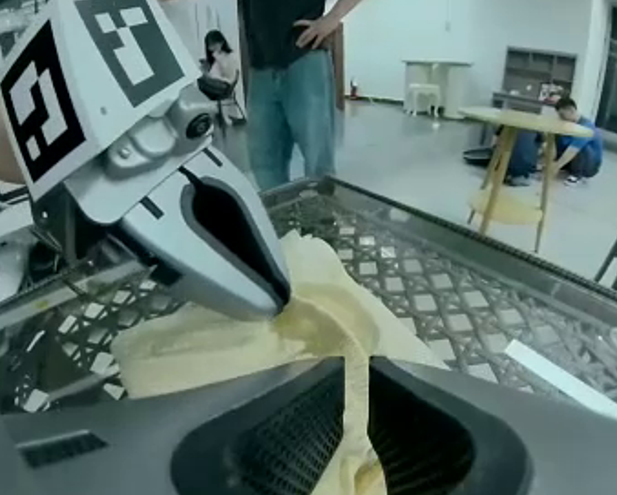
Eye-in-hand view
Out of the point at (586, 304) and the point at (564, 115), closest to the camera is the point at (586, 304).
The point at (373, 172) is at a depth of two hundred twenty-two centimetres.
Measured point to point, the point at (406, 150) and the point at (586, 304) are two hundred fifty-seven centimetres apart.
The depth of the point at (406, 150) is two hundred forty-seven centimetres.
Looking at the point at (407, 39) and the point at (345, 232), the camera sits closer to the point at (345, 232).
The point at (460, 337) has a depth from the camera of twenty-two centimetres.
